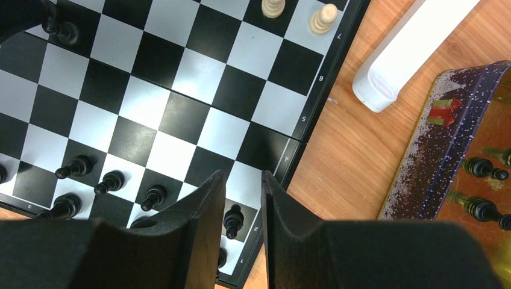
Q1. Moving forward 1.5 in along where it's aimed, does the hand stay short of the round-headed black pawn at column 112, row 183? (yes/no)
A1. no

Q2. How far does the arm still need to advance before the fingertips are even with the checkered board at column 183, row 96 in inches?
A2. 2.7 in

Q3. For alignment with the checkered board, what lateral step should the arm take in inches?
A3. 1.8 in left

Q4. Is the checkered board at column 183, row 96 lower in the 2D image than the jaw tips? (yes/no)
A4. no

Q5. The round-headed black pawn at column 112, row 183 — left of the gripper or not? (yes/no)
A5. yes

